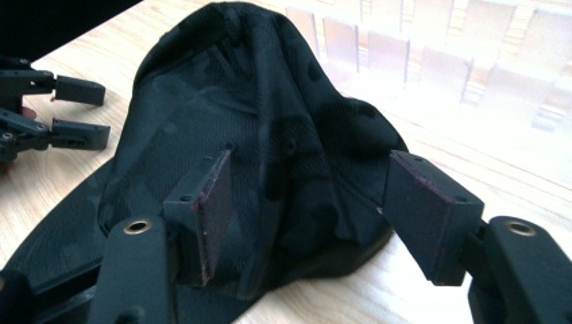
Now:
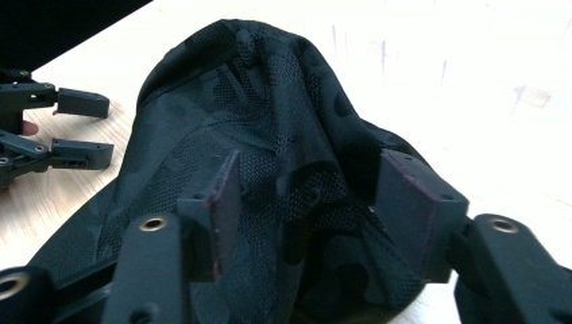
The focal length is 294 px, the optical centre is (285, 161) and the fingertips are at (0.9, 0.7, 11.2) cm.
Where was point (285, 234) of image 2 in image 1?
[266, 174]
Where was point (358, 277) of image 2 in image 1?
[329, 216]
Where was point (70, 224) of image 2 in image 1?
[70, 197]
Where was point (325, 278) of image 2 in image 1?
[301, 218]
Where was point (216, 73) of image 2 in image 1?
[207, 54]
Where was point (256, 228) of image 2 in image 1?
[243, 182]
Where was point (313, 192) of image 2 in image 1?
[290, 142]
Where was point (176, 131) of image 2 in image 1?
[169, 108]
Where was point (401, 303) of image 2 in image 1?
[367, 240]
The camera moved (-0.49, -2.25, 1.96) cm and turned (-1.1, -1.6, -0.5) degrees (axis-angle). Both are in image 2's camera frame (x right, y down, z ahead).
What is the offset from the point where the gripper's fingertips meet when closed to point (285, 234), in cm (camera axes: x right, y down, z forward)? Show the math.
Same point in image 1: (266, 174)
Lens distortion: small
Corrected for the turn = (266, 174) rotated by (1.1, 1.6, 0.5) degrees = (274, 168)
Disparity in y = 168 - 234 = -66 px
Pixels from centre = 168 - 161 = 7 px
Depth = (focal length · move down - pixels from centre · move ahead) / disparity = (294 · (-2.25) - 7 · 1.96) / (-66) = (-661.5 - 13.72) / (-66) = -675.22 / (-66) = 10.2 cm
Right of the camera = (x - centre x) · depth / focal length = (285 - 285) · 10.2 / 294 = 0.0 cm
Down from the camera = (y - centre y) · depth / focal length = (234 - 161) · 10.2 / 294 = 2.5 cm
From the fingertips = (right, down, depth) - fingertips = (0.0, 2.5, 10.2) - (0.9, 0.7, 11.2) = (-0.9, 1.8, -1.0) cm
Between the fingers? maybe
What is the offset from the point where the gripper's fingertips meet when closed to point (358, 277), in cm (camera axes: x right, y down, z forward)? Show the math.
Same point in image 1: (329, 216)
Lens distortion: small
Corrected for the turn = (329, 216) rotated by (1.1, 1.6, 0.5) degrees = (337, 211)
Disparity in y = 211 - 277 = -66 px
Pixels from centre = 211 - 161 = 50 px
Depth = (focal length · move down - pixels from centre · move ahead) / disparity = (294 · (-2.25) - 50 · 1.96) / (-66) = (-661.5 - 98) / (-66) = -759.5 / (-66) = 11.5 cm
Right of the camera = (x - centre x) · depth / focal length = (358 - 285) · 11.5 / 294 = 2.9 cm
Down from the camera = (y - centre y) · depth / focal length = (277 - 161) · 11.5 / 294 = 4.5 cm
From the fingertips = (right, down, depth) - fingertips = (2.9, 4.5, 11.5) - (0.9, 0.7, 11.2) = (2.0, 3.8, 0.3) cm
Between the fingers? no
